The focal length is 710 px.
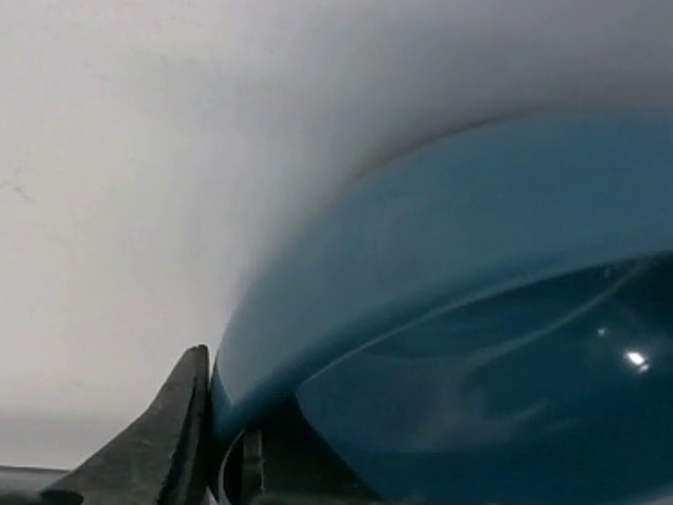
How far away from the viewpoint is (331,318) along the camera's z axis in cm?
9.5

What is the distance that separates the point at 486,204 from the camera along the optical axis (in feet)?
0.300

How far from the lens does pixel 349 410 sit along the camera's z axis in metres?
0.171

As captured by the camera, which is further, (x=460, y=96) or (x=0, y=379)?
(x=0, y=379)

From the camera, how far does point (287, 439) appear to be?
3.66 inches

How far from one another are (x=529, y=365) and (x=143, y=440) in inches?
4.54

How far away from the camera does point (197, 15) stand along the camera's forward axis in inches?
4.14

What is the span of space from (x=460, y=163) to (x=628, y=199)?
0.022 meters

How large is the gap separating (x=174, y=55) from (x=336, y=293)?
0.152 ft

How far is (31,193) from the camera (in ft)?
0.422

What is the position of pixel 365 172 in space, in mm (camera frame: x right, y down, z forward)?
(5, -15, 138)

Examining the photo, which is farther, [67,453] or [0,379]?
[67,453]

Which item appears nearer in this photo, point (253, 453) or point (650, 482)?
point (253, 453)

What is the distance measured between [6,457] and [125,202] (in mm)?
132

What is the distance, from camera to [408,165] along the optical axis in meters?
0.108

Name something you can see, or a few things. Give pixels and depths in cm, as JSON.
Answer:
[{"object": "teal bowl", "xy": [515, 262], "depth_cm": 8.6}]

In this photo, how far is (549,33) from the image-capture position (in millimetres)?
118

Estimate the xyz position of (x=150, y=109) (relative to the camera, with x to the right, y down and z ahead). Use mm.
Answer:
(-31, -24, 117)
